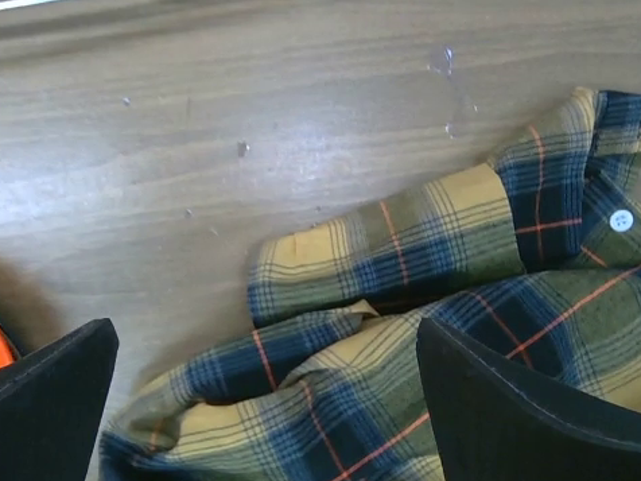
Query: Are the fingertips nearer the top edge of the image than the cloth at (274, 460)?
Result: yep
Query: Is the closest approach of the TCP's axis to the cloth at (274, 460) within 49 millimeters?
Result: nope
